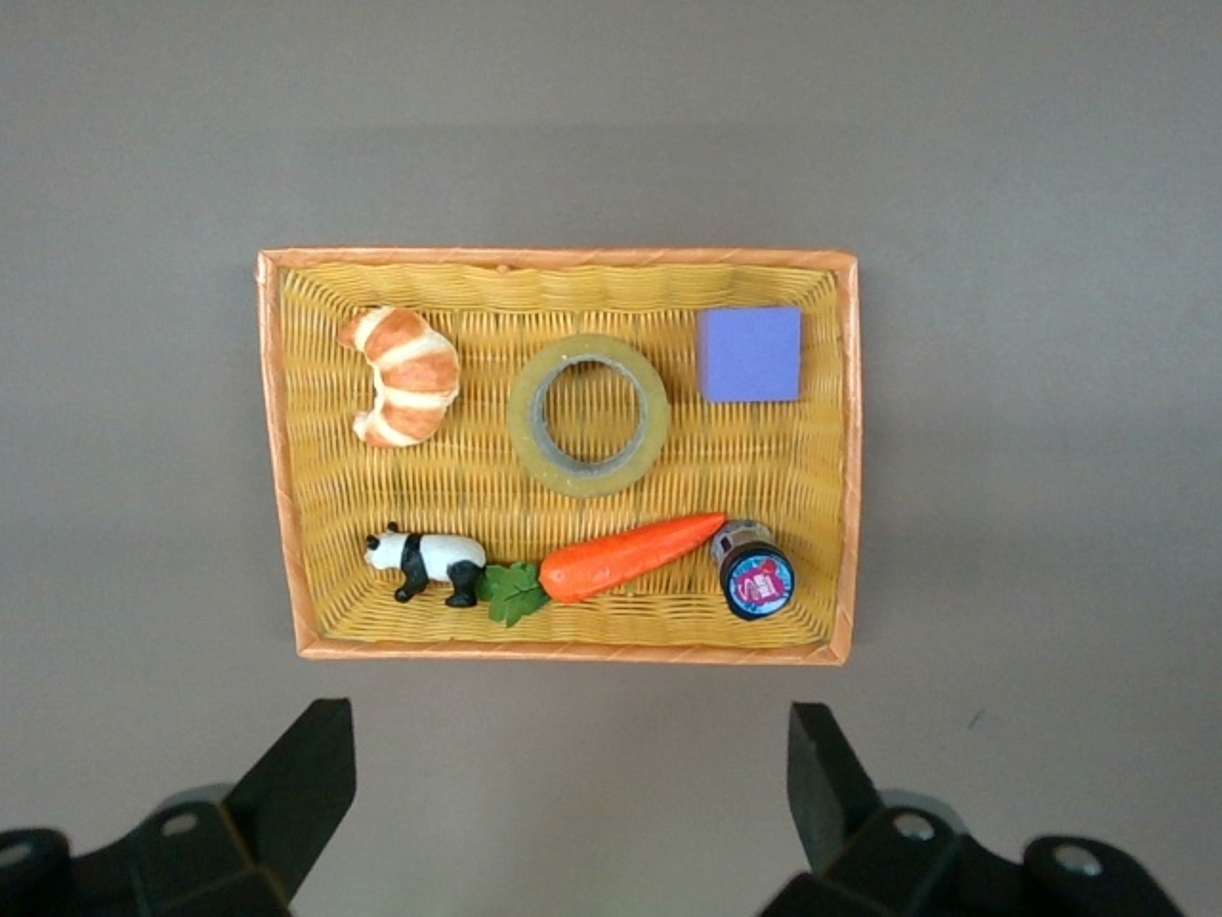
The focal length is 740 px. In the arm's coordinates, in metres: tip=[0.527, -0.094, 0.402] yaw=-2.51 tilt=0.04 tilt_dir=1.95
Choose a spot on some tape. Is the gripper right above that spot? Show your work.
Tape: at (579, 478)
Spot straight below the gripper: (608, 490)
Gap right in the image ~ -0.020 m
Gap up in the image ~ 0.008 m
Image right, in the arm's axes = (cos(yaw), sin(yaw)) = (cos(-2.51), sin(-2.51)) = (-0.807, -0.590)
Image up, in the arm's axes = (-sin(yaw), cos(yaw)) = (0.590, -0.807)
Move = gap right * image right + gap up * image up = -0.020 * (-0.807, -0.590) + 0.008 * (0.590, -0.807) = (0.021, 0.005) m
Goal = tip + move = (0.527, -0.094) + (0.021, 0.005) = (0.548, -0.089) m
Distance to move = sqrt(0.021**2 + 0.005**2) = 0.022 m
Lined up (within 0.02 m)? 0.022 >= 0.02, so no
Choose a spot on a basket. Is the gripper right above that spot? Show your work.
Basket: at (778, 467)
Spot straight below the gripper: (608, 490)
Gap right in the image ~ 0.127 m
Gap up in the image ~ 0.008 m
Image right, in the arm's axes = (cos(yaw), sin(yaw)) = (cos(-2.51), sin(-2.51)) = (-0.807, -0.590)
Image up, in the arm's axes = (-sin(yaw), cos(yaw)) = (0.590, -0.807)
Move = gap right * image right + gap up * image up = 0.127 * (-0.807, -0.590) + 0.008 * (0.590, -0.807) = (-0.098, -0.081) m
Goal = tip + move = (0.527, -0.094) + (-0.098, -0.081) = (0.429, -0.175) m
Distance to move = sqrt((-0.098)**2 + (-0.081)**2) = 0.127 m
Lined up (within 0.02 m)? 0.127 >= 0.02, so no
